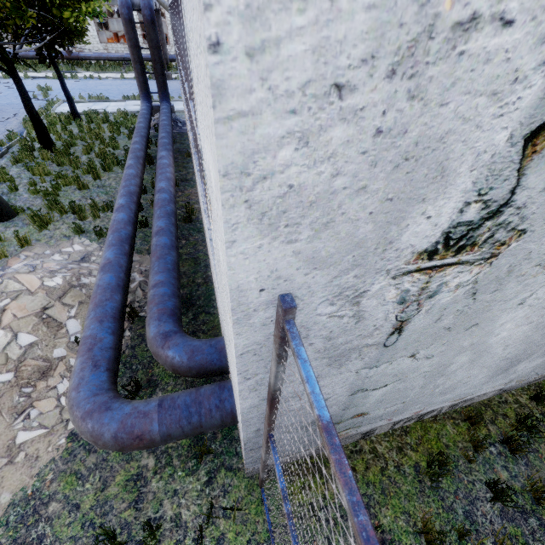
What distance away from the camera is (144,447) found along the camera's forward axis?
131 inches

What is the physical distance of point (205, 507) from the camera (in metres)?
3.73

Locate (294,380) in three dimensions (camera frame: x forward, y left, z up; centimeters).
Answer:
(211, -17, -84)

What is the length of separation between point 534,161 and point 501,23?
691mm

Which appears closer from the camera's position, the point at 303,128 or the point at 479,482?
the point at 303,128

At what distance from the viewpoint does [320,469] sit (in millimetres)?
4109

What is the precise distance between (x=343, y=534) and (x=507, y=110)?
482 centimetres

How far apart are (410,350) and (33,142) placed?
1781 cm

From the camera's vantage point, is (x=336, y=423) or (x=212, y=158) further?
(x=336, y=423)

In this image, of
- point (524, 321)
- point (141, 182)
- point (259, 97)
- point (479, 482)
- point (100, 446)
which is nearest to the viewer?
point (259, 97)

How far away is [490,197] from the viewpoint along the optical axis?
4.26ft

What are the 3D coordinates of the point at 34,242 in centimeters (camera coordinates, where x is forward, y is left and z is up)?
(765, 668, 85)

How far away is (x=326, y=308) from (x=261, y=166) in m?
0.93

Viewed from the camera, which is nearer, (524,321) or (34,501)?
(524,321)

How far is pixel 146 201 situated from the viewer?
9.53 meters

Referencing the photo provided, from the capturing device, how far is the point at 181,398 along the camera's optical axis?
3.54 m

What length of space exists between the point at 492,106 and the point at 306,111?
709 mm

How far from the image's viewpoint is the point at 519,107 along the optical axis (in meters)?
1.00

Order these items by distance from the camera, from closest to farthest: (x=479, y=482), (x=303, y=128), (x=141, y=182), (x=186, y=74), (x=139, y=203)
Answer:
(x=303, y=128), (x=186, y=74), (x=479, y=482), (x=139, y=203), (x=141, y=182)

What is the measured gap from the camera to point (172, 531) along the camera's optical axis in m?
3.55

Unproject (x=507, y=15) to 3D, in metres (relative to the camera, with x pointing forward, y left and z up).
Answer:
(0.79, -0.68, 0.74)

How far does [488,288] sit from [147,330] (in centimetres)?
436

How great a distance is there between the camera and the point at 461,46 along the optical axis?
0.81 m
